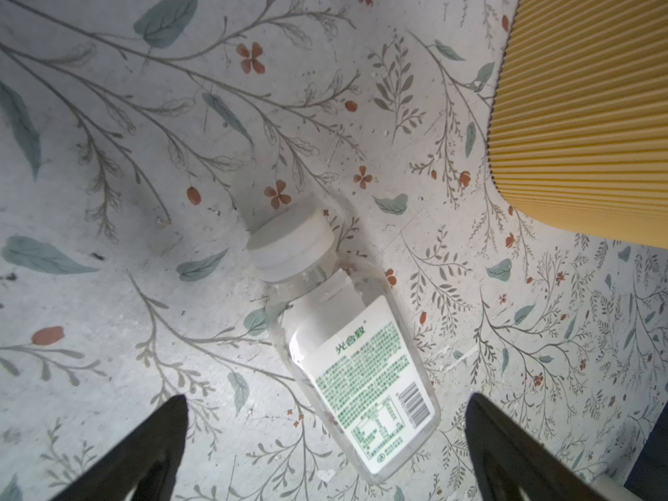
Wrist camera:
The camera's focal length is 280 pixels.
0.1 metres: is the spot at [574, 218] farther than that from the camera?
yes
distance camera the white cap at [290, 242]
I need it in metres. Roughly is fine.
Around 0.12 metres.
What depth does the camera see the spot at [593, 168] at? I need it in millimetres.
It's 161 millimetres away.
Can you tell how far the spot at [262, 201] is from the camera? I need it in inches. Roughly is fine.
I'd say 6 inches.
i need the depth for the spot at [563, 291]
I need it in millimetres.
Close to 303 millimetres.
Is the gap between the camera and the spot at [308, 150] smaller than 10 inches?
yes
